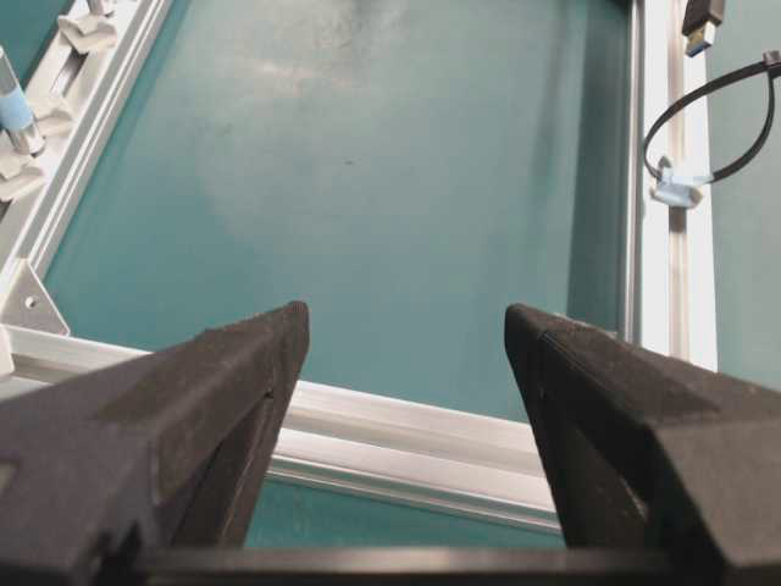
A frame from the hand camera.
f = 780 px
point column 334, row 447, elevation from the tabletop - 2.5 cm.
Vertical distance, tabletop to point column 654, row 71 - 2.4 cm.
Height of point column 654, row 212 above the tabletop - 2.9 cm.
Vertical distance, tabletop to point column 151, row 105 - 0.0 cm.
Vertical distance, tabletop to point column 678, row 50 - 2.5 cm.
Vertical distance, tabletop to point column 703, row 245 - 2.9 cm.
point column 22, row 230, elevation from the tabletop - 2.7 cm.
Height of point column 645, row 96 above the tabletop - 2.3 cm.
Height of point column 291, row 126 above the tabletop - 0.0 cm.
